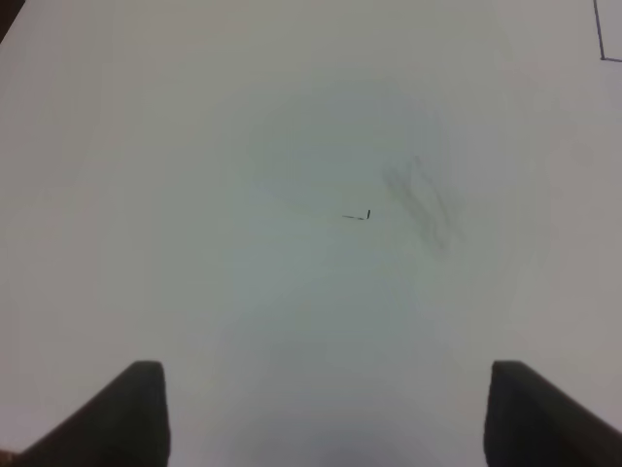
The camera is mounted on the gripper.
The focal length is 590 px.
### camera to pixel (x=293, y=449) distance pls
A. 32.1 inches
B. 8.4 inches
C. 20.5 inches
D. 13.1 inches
D

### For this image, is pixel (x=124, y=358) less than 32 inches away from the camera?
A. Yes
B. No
A

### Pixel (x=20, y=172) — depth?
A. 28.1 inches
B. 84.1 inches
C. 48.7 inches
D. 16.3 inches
D

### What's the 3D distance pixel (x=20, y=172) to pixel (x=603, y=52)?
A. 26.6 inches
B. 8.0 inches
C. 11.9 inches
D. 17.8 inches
D

